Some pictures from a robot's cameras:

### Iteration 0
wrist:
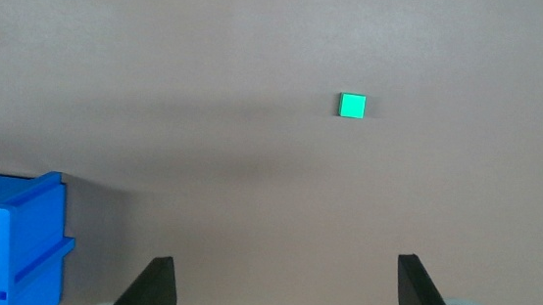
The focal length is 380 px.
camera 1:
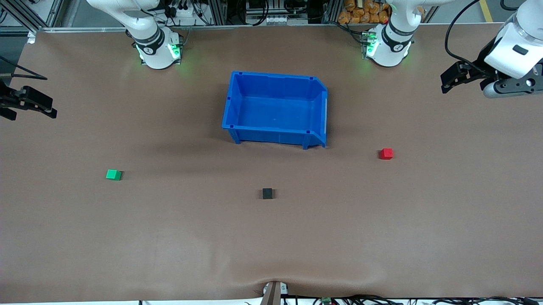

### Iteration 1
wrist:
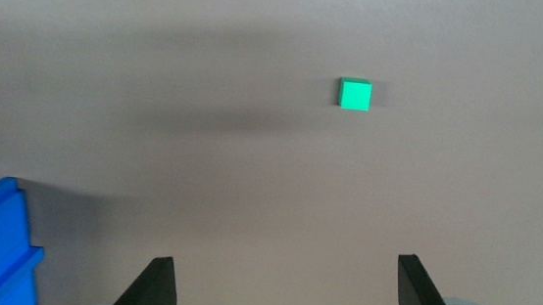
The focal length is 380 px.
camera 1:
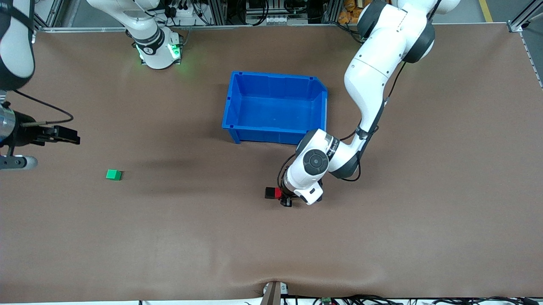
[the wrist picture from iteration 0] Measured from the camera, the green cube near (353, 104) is fifty-nine centimetres away.
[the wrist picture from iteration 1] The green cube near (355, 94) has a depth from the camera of forty-eight centimetres.
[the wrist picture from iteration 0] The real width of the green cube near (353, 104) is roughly four centimetres.
